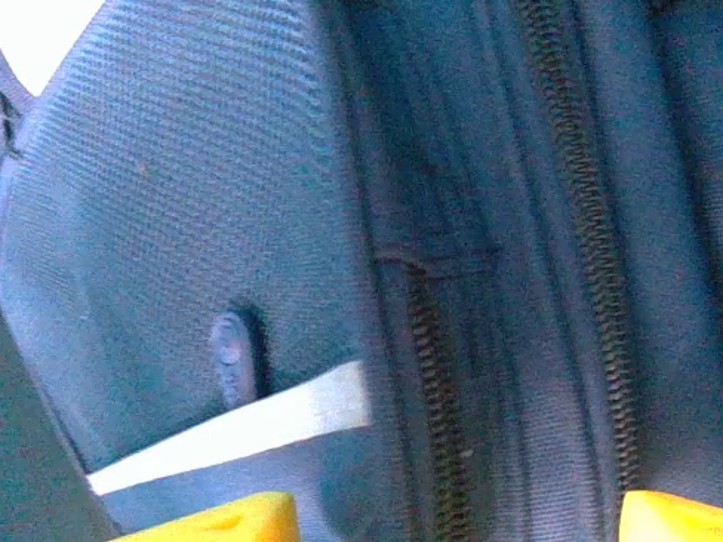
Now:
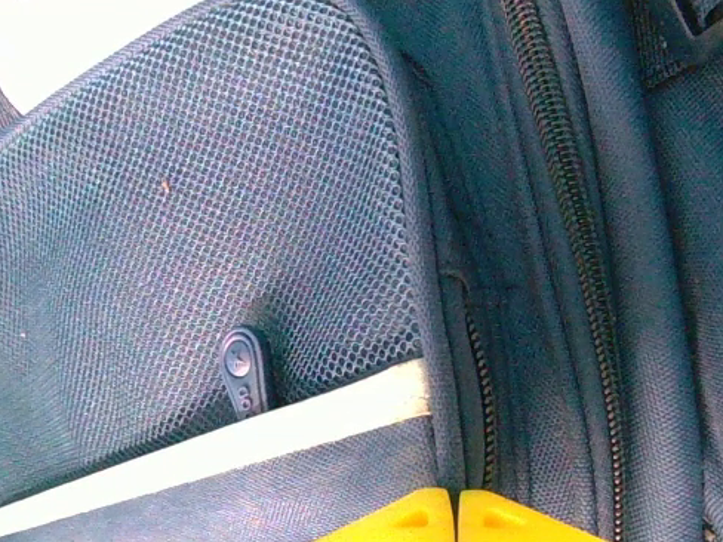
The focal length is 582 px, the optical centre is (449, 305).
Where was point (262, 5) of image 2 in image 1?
out of view
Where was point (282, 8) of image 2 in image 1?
out of view
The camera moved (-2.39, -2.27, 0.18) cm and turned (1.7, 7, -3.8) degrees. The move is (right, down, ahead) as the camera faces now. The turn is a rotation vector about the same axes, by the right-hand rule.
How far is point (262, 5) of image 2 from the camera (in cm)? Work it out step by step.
In image 1: out of view, so can't triangulate
Depth by eye ~ 11.0 cm
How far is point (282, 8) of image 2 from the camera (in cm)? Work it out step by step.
In image 1: out of view, so can't triangulate
Depth by eye ~ 10.9 cm
